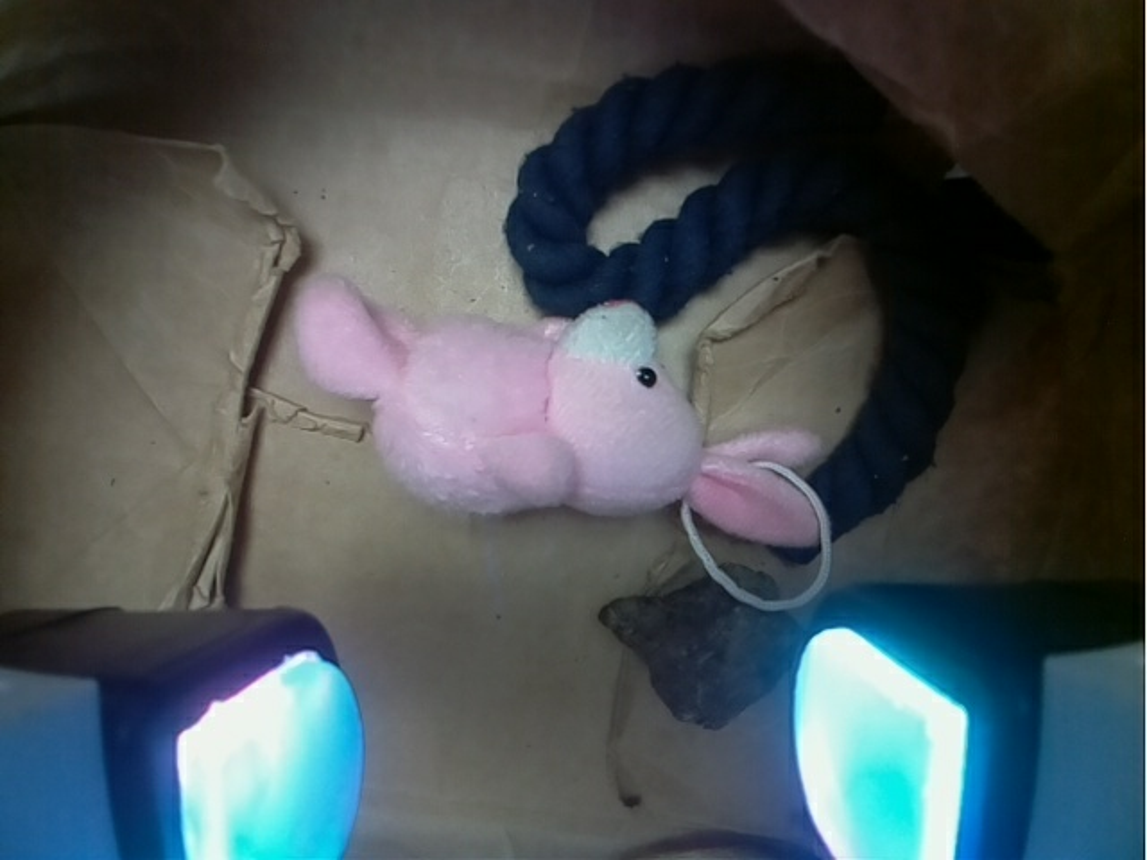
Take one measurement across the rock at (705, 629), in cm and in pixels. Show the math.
Actual size ≈ 2.8 cm
Endpoints: (674, 589), (759, 700)
Size in pixels = √((759 − 674)² + (700 − 589)²) = 140 px
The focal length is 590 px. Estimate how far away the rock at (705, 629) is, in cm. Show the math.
Depth = focal length × actual size / size in pixels = 590 × 2.8 / 140 = 11.8 cm
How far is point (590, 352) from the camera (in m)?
0.11
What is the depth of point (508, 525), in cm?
14.0
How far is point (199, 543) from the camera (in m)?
0.13
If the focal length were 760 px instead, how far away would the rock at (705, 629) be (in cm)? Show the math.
Depth = focal length × actual size / size in pixels = 760 × 2.8 / 140 = 15.2 cm
